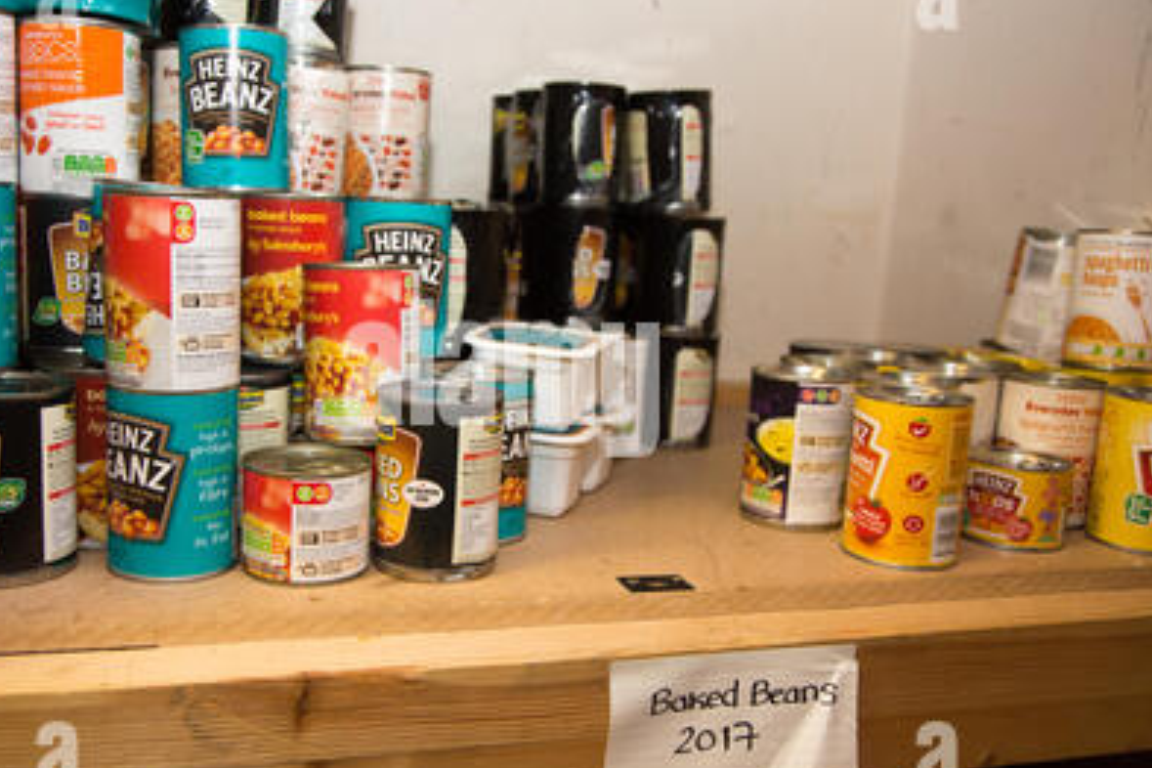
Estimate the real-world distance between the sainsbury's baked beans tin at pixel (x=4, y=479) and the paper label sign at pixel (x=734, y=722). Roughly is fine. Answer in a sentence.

Between the sainsbury's baked beans tin at pixel (x=4, y=479) and the paper label sign at pixel (x=734, y=722), the distance is 41 cm.

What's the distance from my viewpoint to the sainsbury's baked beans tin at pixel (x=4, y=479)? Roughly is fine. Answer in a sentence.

The z-distance from the camera to the sainsbury's baked beans tin at pixel (x=4, y=479) is 85 cm.

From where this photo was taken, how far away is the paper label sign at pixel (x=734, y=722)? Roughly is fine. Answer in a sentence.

The paper label sign at pixel (x=734, y=722) sits 85 cm from the camera.

